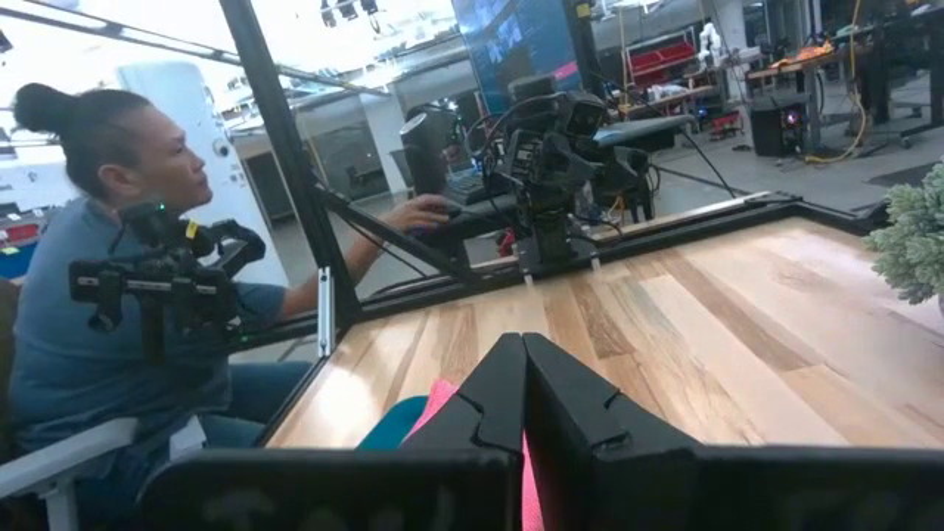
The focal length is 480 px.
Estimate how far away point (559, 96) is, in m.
0.60
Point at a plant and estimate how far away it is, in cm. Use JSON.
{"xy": [909, 242], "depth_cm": 33.7}
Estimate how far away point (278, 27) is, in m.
4.36
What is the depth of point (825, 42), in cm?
411.7
